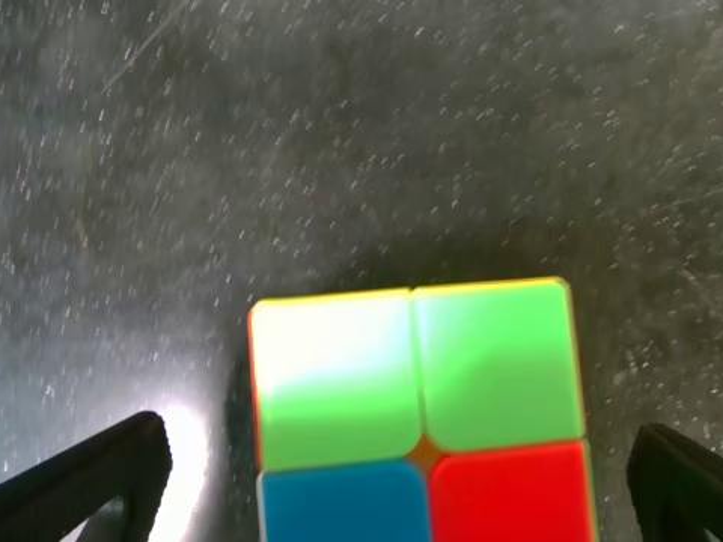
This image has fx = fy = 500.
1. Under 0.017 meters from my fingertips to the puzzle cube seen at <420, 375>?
No.
